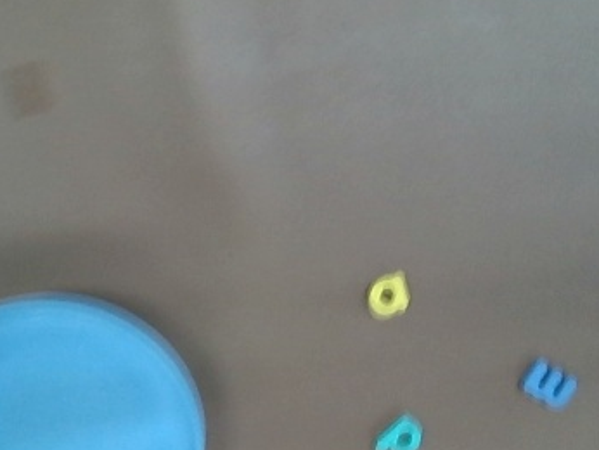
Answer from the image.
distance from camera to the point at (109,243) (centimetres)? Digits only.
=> 42.9
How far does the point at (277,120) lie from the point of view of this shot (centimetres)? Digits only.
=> 43.6
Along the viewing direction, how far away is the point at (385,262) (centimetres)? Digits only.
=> 46.0
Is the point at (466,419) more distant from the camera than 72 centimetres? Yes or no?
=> No
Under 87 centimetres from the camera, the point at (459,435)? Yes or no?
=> Yes
